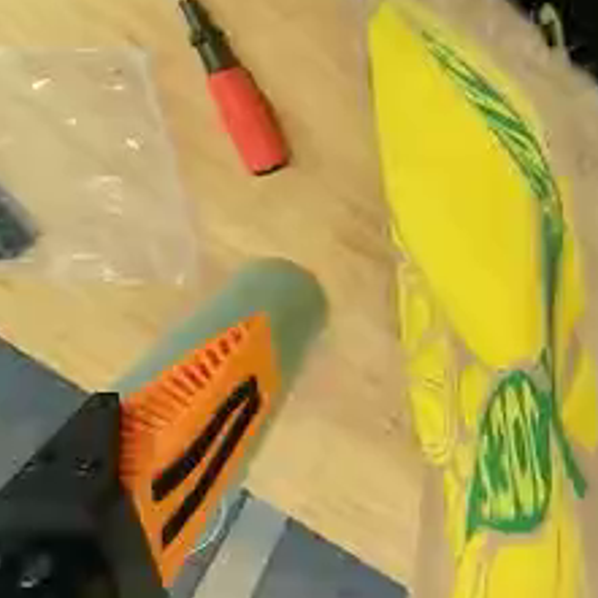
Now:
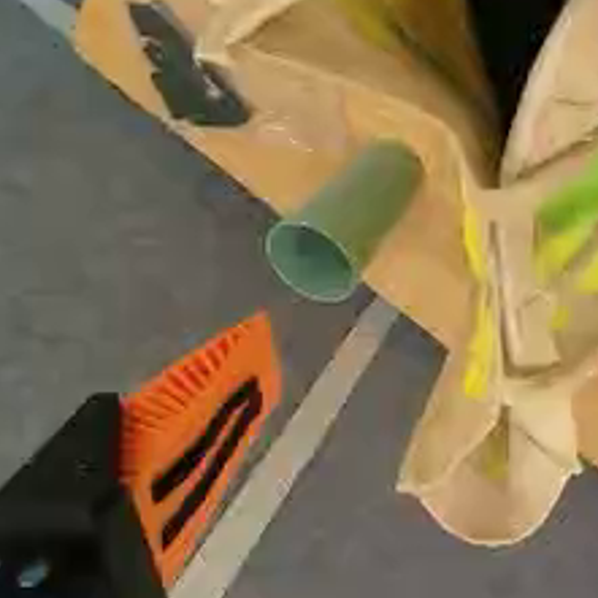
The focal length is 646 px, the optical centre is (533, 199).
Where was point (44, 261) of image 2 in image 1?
out of view
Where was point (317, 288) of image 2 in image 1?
hidden
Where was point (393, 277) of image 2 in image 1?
[277, 468]
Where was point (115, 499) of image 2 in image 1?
on the gripper
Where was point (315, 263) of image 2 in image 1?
hidden
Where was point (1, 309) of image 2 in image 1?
out of view
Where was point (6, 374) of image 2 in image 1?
out of view
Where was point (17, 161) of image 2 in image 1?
out of view
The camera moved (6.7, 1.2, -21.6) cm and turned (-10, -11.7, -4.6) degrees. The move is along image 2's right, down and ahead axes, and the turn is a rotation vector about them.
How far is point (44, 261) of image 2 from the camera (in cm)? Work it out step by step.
In image 1: out of view, so can't triangulate
Depth by eye: about 65.0 cm
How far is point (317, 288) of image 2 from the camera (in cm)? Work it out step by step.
In image 1: hidden, so can't triangulate
Depth by eye: about 61.1 cm
